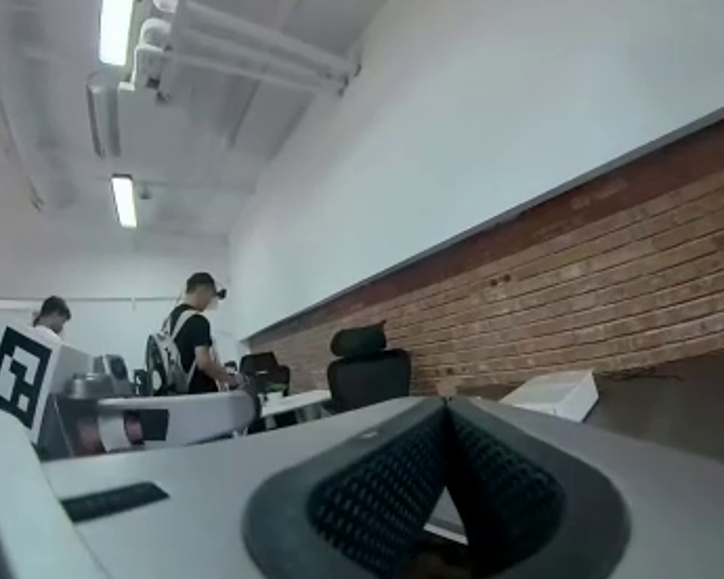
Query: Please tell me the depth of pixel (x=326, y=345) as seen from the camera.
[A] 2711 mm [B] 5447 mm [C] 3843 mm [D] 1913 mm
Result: A
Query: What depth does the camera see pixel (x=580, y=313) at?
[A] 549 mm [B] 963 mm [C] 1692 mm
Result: B
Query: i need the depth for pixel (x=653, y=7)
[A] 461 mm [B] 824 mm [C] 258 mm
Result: A
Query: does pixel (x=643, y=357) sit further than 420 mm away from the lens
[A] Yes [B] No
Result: A
